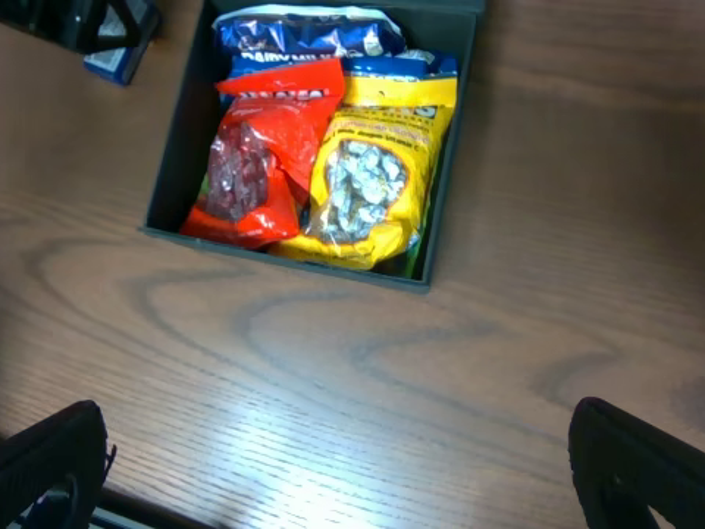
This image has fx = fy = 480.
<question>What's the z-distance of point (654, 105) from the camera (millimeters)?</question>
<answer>about 364 millimeters</answer>
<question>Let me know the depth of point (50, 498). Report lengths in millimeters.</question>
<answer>about 82 millimeters</answer>
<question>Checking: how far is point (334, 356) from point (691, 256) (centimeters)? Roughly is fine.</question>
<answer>about 27 centimeters</answer>
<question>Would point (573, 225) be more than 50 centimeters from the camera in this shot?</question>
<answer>no</answer>
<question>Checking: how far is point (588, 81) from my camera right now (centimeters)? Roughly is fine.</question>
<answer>about 37 centimeters</answer>
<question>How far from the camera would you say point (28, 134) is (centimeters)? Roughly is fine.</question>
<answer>about 43 centimeters</answer>
